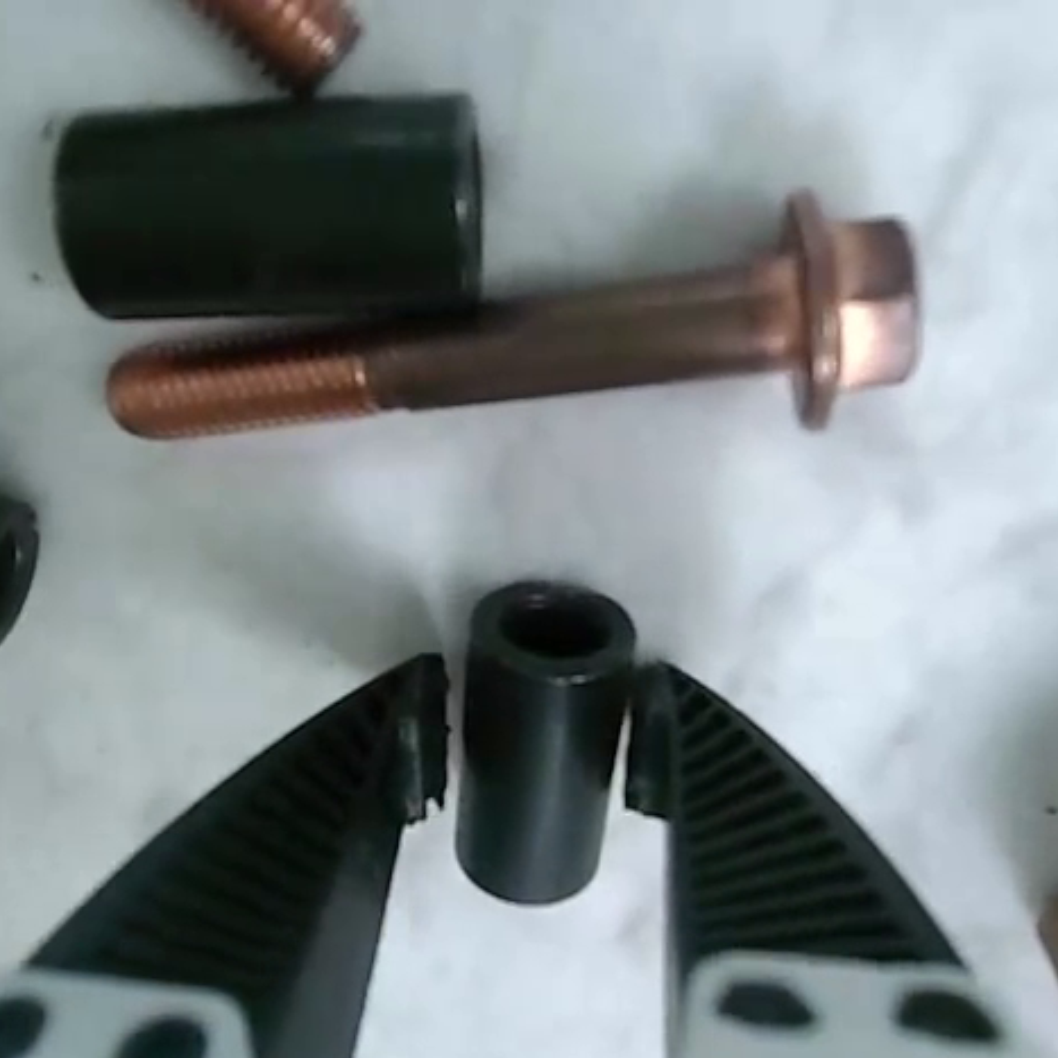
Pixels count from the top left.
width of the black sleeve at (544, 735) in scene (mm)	17
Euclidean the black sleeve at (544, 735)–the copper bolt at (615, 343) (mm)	43
